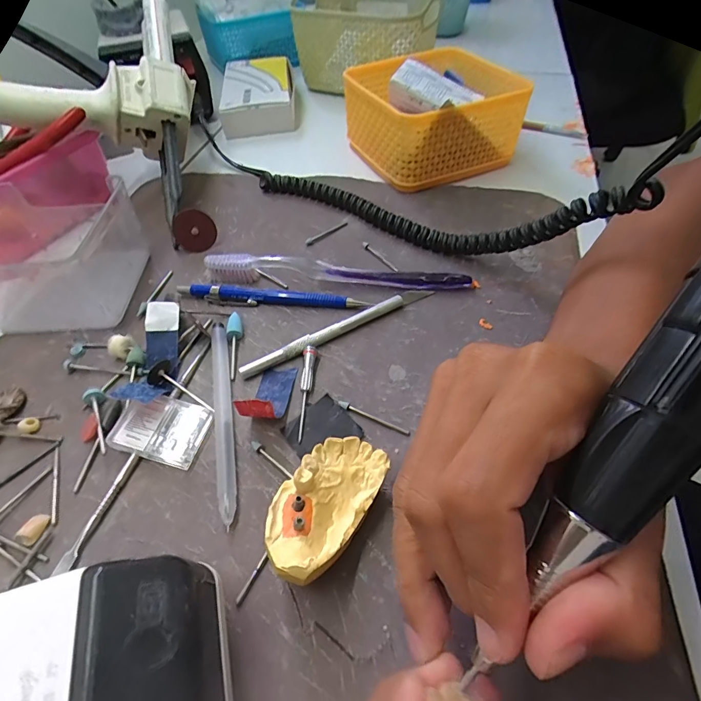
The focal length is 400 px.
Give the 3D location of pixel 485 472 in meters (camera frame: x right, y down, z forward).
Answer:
(0.034, 0.031, 0.102)

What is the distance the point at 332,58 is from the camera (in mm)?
467

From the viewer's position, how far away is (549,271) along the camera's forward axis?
288mm

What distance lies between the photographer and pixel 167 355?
0.817 ft

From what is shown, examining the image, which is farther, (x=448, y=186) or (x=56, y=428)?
(x=448, y=186)

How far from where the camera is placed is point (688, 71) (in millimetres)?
1008

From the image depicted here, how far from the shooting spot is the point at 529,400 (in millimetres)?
108

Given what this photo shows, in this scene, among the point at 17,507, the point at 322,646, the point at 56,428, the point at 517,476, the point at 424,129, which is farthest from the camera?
the point at 424,129

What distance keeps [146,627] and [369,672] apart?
3.43 inches

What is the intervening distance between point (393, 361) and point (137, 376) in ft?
0.519

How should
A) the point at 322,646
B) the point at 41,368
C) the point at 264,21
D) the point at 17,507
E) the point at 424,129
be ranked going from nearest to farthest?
the point at 322,646 < the point at 17,507 < the point at 41,368 < the point at 424,129 < the point at 264,21

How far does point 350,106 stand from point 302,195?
104 mm

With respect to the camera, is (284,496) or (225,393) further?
(225,393)

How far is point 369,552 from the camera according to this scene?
18.0 cm

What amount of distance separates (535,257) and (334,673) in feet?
0.912

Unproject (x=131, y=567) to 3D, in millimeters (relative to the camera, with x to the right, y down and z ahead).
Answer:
(-69, 68, 126)

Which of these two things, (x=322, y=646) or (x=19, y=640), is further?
(x=322, y=646)

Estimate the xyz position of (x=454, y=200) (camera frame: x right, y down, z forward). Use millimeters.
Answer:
(90, -131, 348)

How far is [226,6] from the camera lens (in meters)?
0.549

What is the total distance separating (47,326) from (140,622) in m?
0.226

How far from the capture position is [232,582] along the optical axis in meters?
0.175

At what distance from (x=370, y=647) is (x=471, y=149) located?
0.362 metres

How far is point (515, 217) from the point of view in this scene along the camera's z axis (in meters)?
0.330
